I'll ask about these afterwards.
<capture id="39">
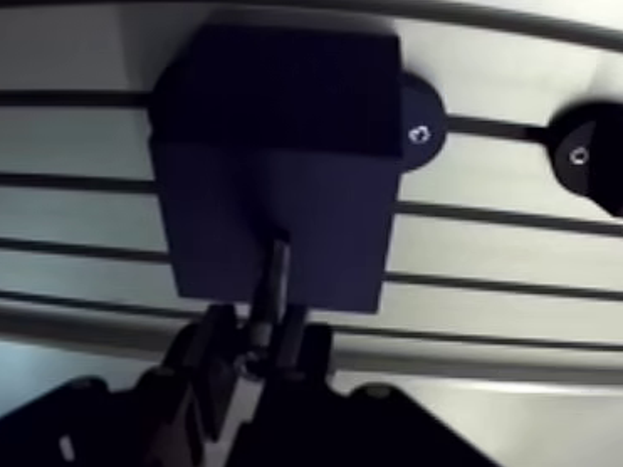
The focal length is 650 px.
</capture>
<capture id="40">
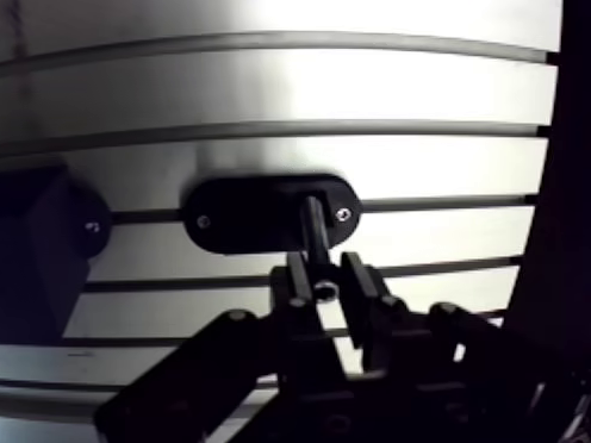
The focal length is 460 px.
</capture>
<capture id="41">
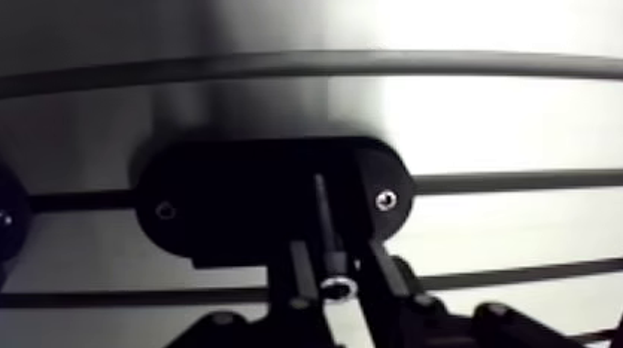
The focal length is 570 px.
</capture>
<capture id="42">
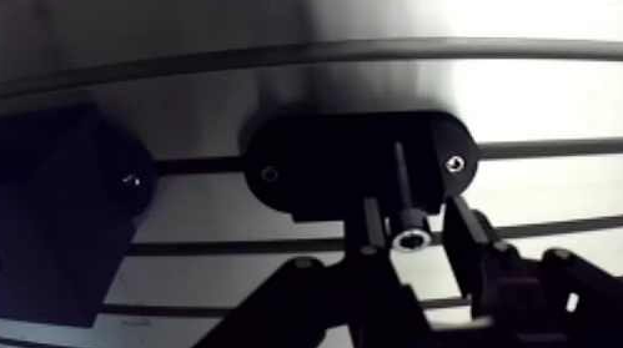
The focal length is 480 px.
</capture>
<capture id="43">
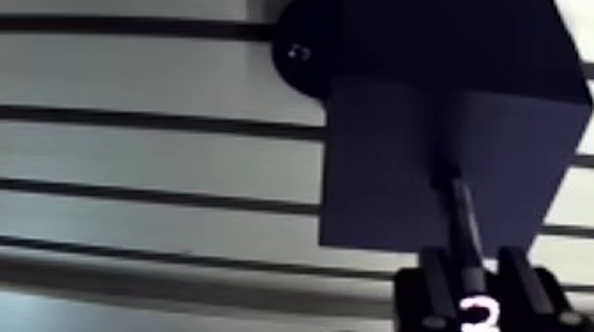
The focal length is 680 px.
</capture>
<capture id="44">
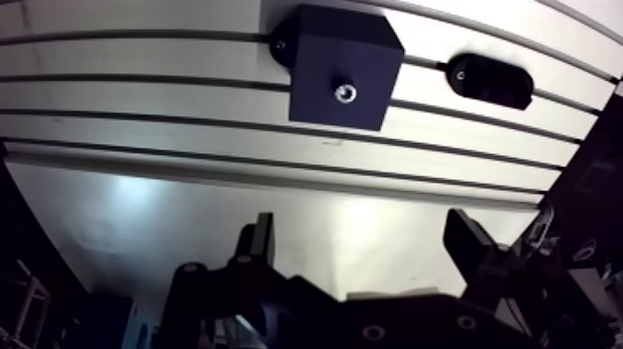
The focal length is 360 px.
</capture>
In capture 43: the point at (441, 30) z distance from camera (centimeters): 19.7
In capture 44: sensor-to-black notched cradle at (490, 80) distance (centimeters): 28.6
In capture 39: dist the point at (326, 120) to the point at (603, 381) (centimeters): 28.7
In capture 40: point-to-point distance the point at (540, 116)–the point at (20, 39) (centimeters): 32.2
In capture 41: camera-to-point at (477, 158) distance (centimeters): 22.1
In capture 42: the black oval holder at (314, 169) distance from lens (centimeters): 20.3
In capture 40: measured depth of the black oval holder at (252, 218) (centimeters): 25.9
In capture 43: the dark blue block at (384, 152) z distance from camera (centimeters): 19.8
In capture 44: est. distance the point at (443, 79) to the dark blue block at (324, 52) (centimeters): 14.9
